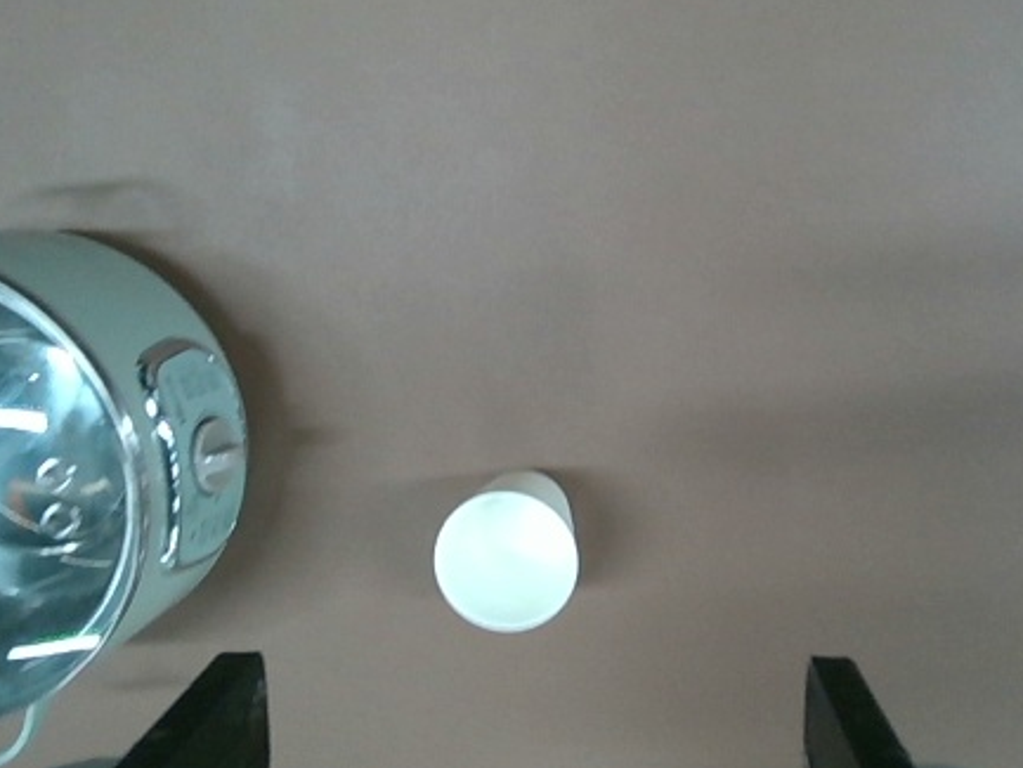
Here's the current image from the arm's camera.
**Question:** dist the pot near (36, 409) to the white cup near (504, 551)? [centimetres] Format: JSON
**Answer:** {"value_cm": 28.1}

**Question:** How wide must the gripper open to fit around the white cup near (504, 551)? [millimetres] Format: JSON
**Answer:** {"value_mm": 76}

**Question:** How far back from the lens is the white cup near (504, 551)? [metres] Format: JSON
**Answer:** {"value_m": 0.487}

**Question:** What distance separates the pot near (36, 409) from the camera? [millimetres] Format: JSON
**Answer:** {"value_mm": 517}

